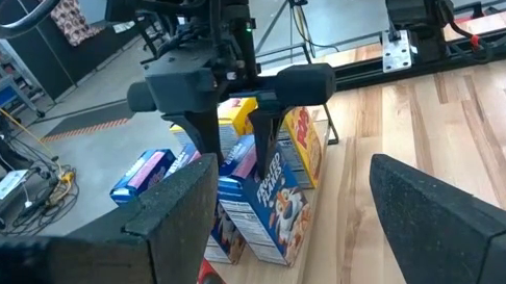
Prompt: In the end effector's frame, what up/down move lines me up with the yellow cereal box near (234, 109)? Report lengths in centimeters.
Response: For the arm to point straight at the yellow cereal box near (234, 109), its up/down shift in the gripper frame is 8.4 centimeters down.

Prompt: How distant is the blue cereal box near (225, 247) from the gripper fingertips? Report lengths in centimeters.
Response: 28.7 centimeters from the fingertips.

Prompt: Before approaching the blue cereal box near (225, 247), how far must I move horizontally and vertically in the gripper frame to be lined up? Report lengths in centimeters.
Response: To line the gripper up with the blue cereal box near (225, 247) in its own frame, it should move 5.3 centimeters to the left and 20.7 centimeters down.

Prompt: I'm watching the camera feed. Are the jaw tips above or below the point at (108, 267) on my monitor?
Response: In the frame, the jaw tips are above the point at (108, 267).

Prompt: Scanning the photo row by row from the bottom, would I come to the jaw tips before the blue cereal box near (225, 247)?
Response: No.

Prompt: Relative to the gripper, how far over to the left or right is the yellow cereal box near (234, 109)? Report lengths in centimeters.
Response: Roughly 4.7 centimeters to the left for the yellow cereal box near (234, 109).

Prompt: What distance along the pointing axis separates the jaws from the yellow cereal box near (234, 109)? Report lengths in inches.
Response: Still 11.3 inches.

